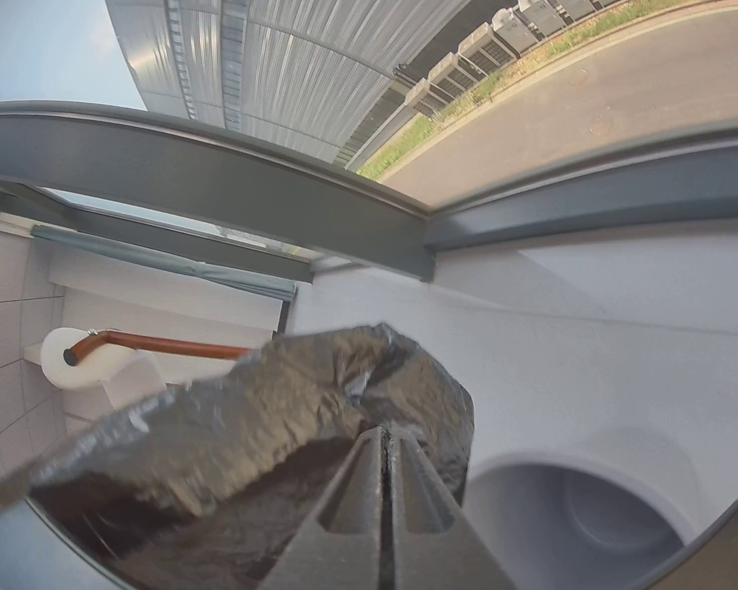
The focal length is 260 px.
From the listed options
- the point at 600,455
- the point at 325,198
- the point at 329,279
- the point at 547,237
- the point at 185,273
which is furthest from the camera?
the point at 185,273

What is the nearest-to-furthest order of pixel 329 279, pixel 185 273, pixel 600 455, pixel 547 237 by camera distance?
pixel 600 455 < pixel 547 237 < pixel 329 279 < pixel 185 273

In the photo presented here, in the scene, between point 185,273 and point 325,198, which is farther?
point 185,273

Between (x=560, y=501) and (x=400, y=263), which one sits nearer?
(x=560, y=501)

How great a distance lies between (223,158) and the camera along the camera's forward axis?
1.458 feet

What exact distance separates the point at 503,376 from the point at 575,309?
0.556 ft

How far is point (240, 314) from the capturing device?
2645mm

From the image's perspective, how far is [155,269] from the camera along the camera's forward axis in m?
2.22

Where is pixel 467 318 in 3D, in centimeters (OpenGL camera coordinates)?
(20.6, -4.9, -52.6)

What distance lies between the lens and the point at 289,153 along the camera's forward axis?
1.620 feet

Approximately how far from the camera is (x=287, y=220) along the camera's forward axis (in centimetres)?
50.5

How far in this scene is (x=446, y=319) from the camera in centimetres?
58.5

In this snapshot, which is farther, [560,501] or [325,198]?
[325,198]

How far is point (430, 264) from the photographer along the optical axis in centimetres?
65.1

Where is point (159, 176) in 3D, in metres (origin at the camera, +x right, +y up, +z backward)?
(-0.402, 0.224, -0.397)

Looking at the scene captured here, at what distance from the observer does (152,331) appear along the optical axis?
2275 millimetres

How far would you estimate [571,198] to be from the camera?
0.30 m

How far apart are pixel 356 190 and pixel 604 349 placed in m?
0.55

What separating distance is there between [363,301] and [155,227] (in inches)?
65.64

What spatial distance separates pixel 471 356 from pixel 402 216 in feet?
1.17

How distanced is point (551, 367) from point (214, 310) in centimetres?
289.3

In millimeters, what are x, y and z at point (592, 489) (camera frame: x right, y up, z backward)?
(290, -258, -217)

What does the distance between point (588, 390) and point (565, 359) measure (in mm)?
58
